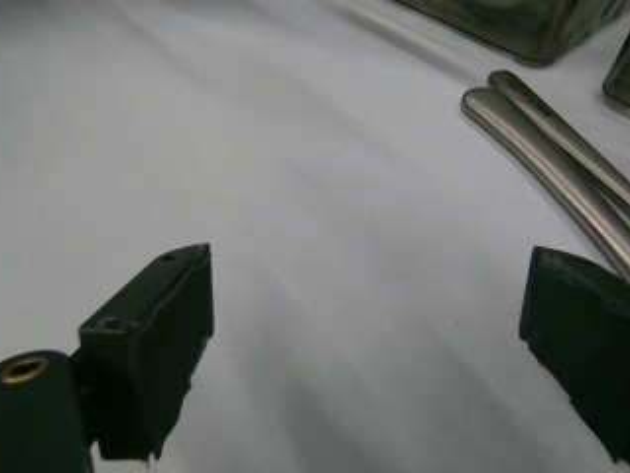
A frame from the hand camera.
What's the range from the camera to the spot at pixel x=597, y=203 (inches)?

5.6 inches

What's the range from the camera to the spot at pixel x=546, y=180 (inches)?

6.0 inches

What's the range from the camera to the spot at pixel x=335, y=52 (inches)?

8.5 inches

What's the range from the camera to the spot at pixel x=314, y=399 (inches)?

4.6 inches

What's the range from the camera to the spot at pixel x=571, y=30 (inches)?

7.3 inches

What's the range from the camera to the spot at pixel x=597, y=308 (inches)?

2.8 inches

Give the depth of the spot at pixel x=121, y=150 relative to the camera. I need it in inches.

7.4 inches

